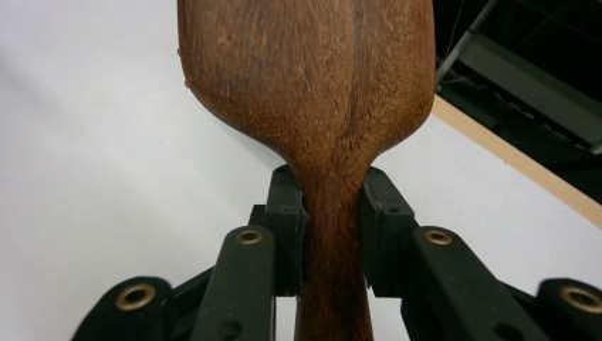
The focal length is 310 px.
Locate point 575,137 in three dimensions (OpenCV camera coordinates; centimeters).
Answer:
(135.8, -16.3, 151.1)

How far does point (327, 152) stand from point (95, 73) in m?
0.32

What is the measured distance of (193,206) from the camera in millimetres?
244

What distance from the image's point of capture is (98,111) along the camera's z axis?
27.6 cm

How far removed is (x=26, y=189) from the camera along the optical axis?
217mm

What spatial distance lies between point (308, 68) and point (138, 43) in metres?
0.35

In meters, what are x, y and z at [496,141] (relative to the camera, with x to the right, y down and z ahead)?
(0.295, -0.043, 0.462)

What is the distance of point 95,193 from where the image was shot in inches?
9.00

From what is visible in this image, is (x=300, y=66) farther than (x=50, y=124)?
No

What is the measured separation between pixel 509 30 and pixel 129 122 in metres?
1.86

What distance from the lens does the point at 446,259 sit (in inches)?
2.45

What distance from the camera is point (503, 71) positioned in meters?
1.50

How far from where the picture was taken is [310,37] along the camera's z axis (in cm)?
8.0

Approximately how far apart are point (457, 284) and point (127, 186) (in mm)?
246

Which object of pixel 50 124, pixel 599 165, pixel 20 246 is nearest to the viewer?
pixel 20 246

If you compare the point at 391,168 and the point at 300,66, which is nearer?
the point at 300,66

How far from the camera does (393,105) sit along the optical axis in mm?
86

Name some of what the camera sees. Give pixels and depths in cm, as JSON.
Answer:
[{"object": "hairbrush", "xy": [305, 78], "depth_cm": 8.1}]
